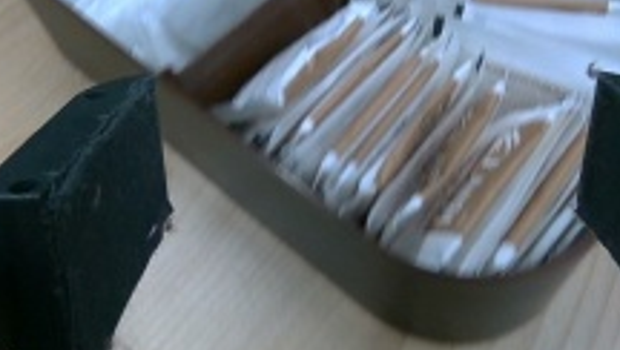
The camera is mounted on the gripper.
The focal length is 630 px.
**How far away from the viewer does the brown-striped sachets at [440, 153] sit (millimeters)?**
176 millimeters

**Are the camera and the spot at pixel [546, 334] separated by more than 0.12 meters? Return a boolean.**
True

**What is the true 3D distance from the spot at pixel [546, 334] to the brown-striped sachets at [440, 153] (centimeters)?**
7 centimeters

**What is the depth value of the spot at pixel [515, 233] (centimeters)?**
16 centimeters

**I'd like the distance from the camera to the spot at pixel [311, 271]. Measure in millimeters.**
215 millimeters

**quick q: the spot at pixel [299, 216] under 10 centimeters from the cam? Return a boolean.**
False

